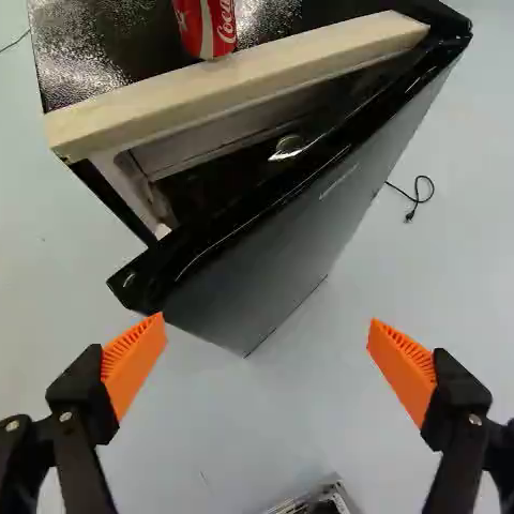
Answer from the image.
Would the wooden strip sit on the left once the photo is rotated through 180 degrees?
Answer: No.
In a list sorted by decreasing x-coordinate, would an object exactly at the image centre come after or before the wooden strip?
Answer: Before.
